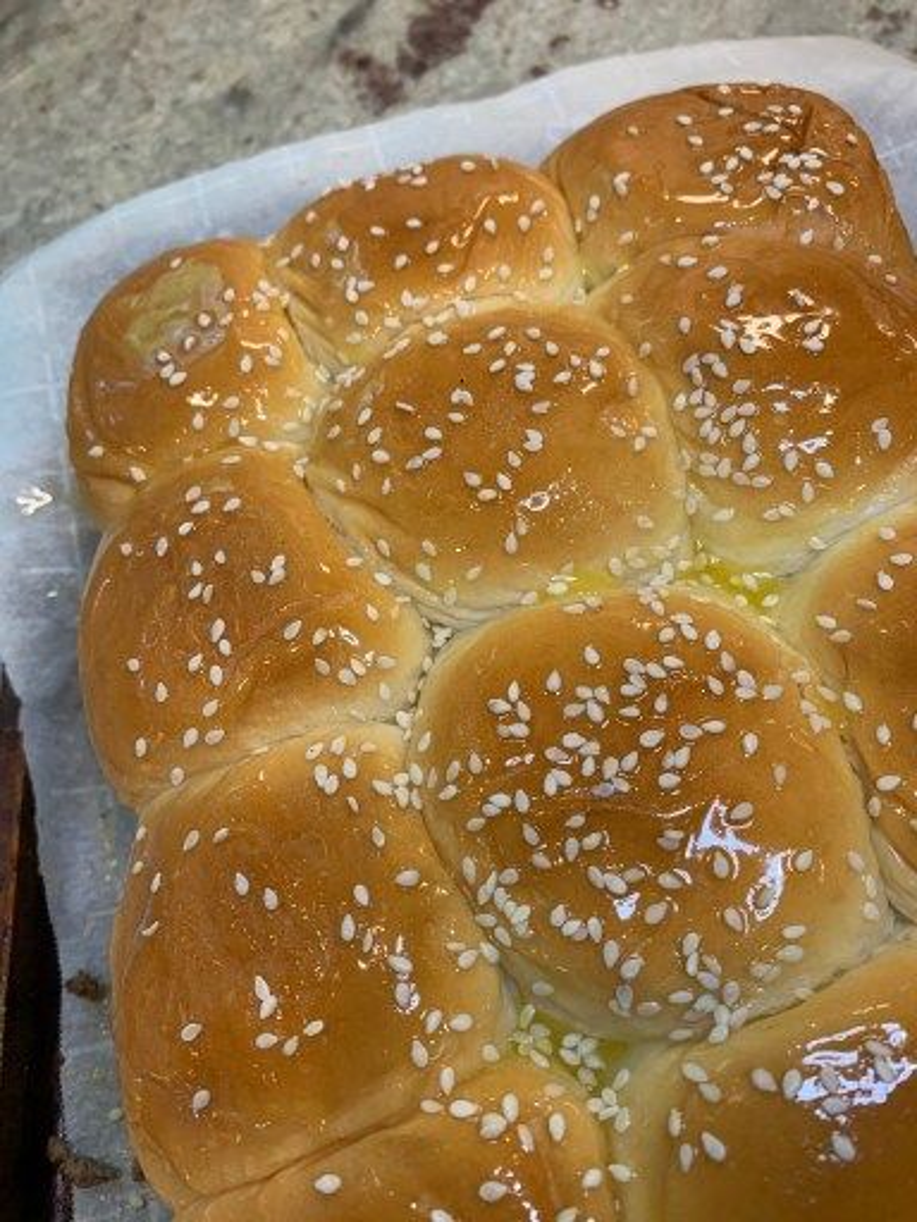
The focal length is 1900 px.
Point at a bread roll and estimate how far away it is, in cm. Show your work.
Location: (290, 965)
Opposite edges: (208, 1194), (366, 726)
Apparent size = √((366 − 208)² + (1194 − 726)²) = 494 px
Physical size ≈ 7.0 cm
Depth = focal length × physical size / apparent size = 1900 × 7.0 / 494 = 26.9 cm
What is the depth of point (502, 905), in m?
0.268
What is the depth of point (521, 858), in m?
0.268
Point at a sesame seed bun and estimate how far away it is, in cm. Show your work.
Location: (645, 812)
Opposite edges: (459, 640), (822, 979)
Apparent size = √((822 − 459)² + (979 − 640)²) = 497 px
Physical size ≈ 7.0 cm
Depth = focal length × physical size / apparent size = 1900 × 7.0 / 497 = 26.8 cm
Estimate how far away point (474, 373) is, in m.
0.303
